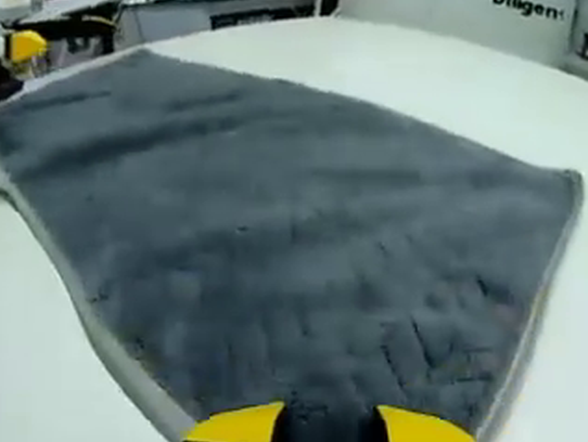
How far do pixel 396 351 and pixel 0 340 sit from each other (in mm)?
190

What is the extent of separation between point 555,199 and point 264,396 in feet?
0.792

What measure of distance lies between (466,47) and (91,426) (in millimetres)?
1030

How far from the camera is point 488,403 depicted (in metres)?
0.126

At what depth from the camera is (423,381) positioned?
0.443ft

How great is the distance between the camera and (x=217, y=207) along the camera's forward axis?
233 mm

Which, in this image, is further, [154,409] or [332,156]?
[332,156]

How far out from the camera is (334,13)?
106.47 inches

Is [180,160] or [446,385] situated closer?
[446,385]

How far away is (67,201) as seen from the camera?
244 millimetres

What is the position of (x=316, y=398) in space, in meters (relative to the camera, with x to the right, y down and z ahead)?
(0.007, 0.064, 0.132)

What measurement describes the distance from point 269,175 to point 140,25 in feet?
9.781

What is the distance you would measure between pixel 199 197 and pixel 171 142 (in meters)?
0.094

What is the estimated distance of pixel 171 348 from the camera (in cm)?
15.2

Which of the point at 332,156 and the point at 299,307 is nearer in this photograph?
the point at 299,307

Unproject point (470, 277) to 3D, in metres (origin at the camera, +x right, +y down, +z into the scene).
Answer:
(0.086, 0.028, 0.178)

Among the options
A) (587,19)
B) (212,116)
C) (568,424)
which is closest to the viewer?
(568,424)

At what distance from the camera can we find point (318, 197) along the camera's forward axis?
0.238 meters

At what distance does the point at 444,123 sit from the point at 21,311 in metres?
0.389

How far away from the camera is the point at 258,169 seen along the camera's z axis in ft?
0.884

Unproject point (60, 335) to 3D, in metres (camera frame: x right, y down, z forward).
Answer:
(-0.112, 0.053, 0.157)

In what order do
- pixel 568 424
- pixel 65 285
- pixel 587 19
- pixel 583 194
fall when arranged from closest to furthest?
pixel 568 424
pixel 65 285
pixel 583 194
pixel 587 19

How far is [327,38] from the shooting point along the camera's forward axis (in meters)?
0.792
